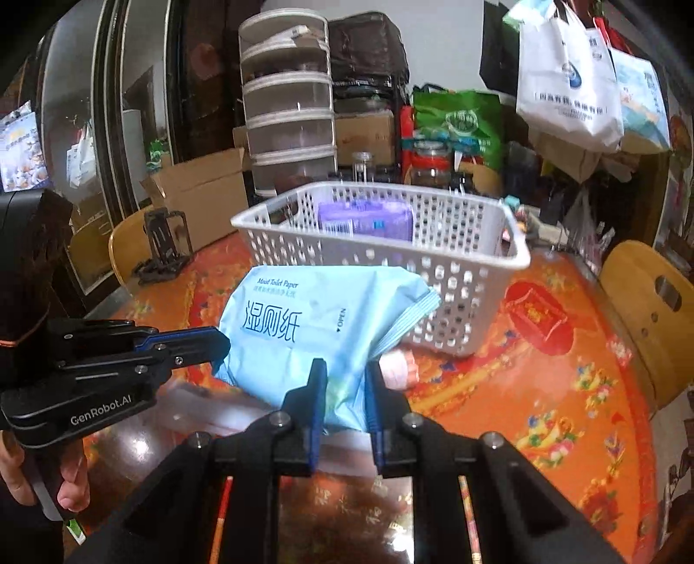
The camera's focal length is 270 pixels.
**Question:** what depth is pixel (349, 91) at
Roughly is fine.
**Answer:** 78 centimetres

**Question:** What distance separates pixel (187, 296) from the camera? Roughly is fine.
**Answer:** 39 centimetres

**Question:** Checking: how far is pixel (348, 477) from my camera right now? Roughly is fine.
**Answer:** 17 centimetres

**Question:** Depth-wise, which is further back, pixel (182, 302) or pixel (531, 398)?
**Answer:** pixel (182, 302)

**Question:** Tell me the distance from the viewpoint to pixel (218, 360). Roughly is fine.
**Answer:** 16 centimetres

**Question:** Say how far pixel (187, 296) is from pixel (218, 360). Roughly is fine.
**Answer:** 29 centimetres

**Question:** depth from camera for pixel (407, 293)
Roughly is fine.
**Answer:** 13 centimetres

